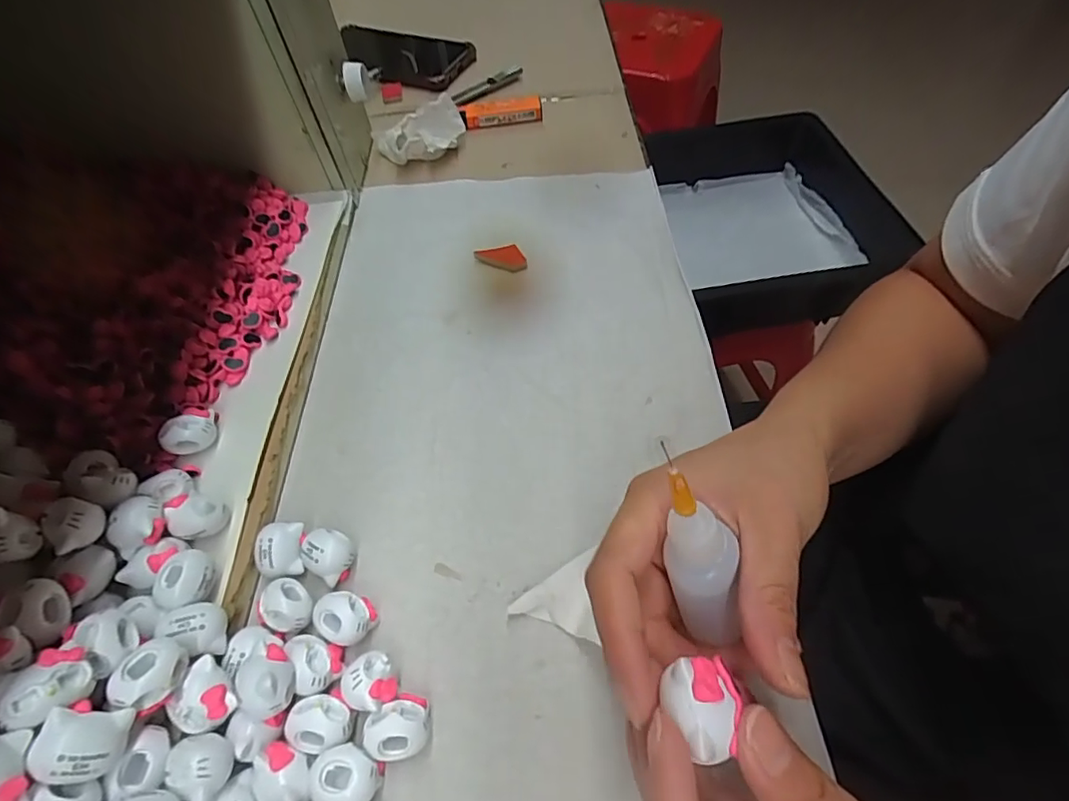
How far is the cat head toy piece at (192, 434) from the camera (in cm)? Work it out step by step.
Endpoints: (158, 432), (219, 432)
Physical size ≈ 3.2 cm
Size in the image = 219 - 158 = 61 px
Focal length ≈ 530 px
Distance from the camera = focal length × physical size / size in the image = 530 × 3.2 / 61 = 27.8 cm
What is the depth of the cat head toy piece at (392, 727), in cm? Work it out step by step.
Endpoints: (402, 692), (402, 760)
Physical size ≈ 2.8 cm
Size in the image = 760 - 692 = 68 px
Distance from the camera = focal length × physical size / size in the image = 530 × 2.8 / 68 = 21.8 cm
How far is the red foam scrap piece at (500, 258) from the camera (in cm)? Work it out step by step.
Endpoints: (477, 260), (522, 252)
Physical size ≈ 3.2 cm
Size in the image = √((522 - 477)² + (260 - 252)²) = 46 px
Distance from the camera = focal length × physical size / size in the image = 530 × 3.2 / 46 = 36.9 cm
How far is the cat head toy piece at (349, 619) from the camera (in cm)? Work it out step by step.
Endpoints: (311, 618), (378, 618)
Physical size ≈ 3.0 cm
Size in the image = 378 - 311 = 67 px
Distance from the camera = focal length × physical size / size in the image = 530 × 3.0 / 67 = 23.7 cm
